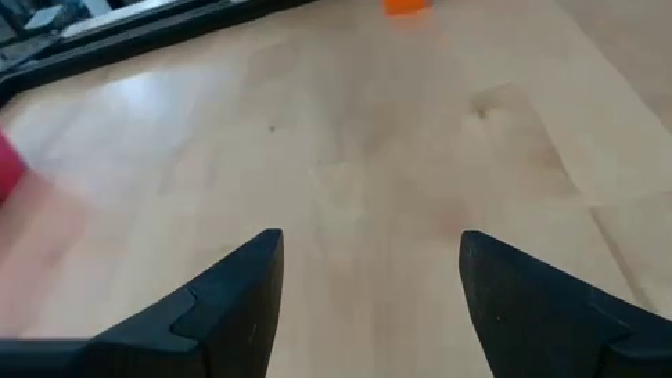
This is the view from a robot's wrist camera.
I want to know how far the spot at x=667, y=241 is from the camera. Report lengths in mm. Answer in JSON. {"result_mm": 167}
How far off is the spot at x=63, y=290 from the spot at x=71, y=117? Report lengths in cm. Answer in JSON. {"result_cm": 22.2}
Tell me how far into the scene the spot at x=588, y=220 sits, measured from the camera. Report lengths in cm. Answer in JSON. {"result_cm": 18.2}
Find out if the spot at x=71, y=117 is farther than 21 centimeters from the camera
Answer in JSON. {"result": true}
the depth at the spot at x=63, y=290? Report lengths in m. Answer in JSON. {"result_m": 0.248}
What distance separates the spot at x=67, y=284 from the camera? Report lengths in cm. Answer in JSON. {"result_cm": 25.0}
